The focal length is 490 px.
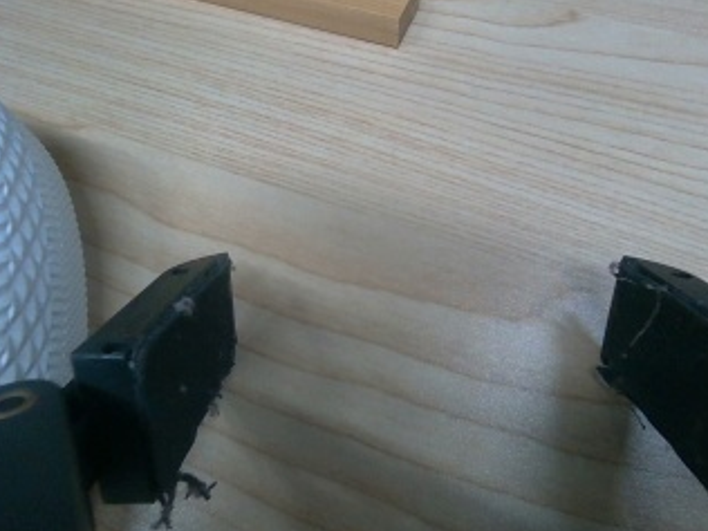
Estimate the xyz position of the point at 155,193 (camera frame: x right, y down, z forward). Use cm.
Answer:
(-5.0, -1.8, 12.5)

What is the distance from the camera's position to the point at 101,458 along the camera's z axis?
6.1 cm

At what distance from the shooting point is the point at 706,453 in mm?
67

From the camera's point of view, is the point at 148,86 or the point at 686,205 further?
the point at 148,86

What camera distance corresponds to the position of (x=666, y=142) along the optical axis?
4.99 inches

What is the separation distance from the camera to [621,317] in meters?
0.084

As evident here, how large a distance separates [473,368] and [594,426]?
26 mm

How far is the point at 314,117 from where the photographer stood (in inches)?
5.29

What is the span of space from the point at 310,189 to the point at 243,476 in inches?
2.65

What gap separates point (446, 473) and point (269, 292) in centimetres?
5.3

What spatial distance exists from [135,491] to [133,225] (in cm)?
7.4

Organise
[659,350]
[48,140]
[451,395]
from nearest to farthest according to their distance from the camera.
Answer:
[659,350], [451,395], [48,140]

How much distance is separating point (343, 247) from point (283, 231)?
0.050ft

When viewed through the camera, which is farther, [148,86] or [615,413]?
[148,86]

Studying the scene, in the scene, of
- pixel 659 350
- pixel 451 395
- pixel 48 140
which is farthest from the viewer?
pixel 48 140

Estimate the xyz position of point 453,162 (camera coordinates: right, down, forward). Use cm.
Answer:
(2.6, -2.7, 12.6)

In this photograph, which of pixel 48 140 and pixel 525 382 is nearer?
pixel 525 382

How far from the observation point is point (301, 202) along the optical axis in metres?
0.122

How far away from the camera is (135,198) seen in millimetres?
124

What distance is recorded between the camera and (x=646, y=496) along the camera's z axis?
0.290 feet

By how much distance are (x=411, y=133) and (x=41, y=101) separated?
106 mm

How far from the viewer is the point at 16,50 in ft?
0.498

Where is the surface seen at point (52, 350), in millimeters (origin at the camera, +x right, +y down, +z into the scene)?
(-51, 14, 84)
